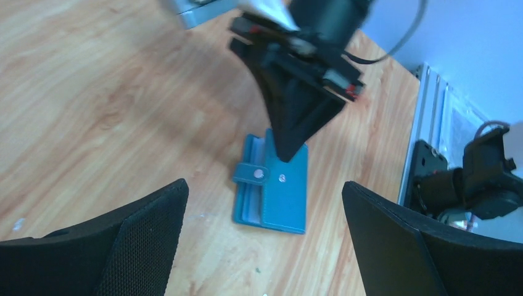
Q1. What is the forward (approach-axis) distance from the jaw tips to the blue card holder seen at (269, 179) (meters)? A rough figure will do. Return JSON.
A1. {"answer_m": 0.07}

